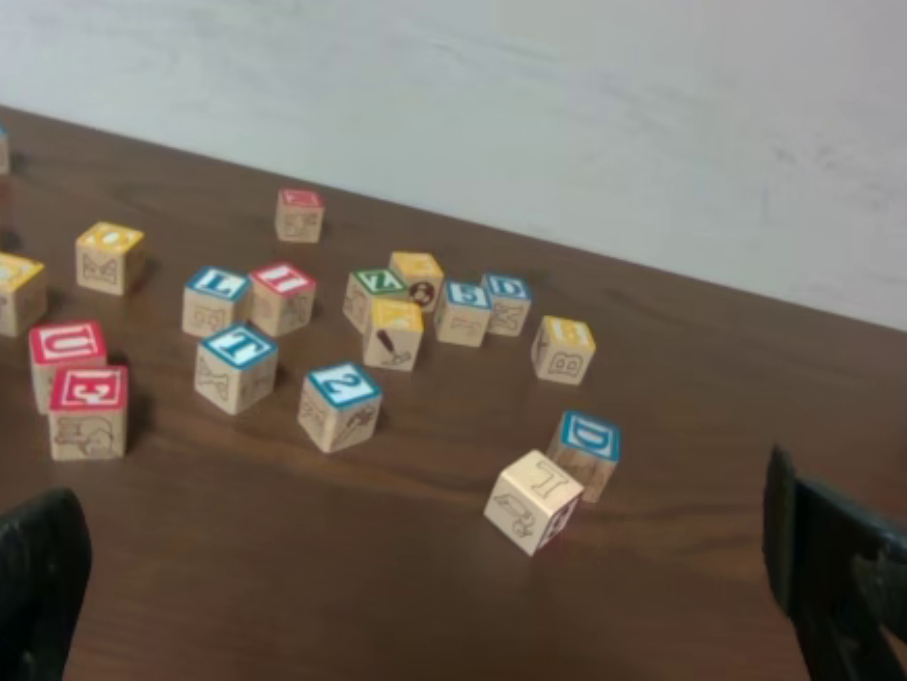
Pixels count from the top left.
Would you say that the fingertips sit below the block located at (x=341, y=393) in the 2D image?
yes
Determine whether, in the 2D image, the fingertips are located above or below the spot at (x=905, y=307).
below
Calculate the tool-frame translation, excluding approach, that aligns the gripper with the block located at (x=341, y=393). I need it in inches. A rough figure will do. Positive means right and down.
(-2, 4)
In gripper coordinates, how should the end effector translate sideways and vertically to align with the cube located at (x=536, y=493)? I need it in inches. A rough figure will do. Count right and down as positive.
(2, 5)
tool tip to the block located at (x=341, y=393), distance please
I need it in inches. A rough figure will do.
10
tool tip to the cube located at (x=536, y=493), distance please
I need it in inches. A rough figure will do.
9
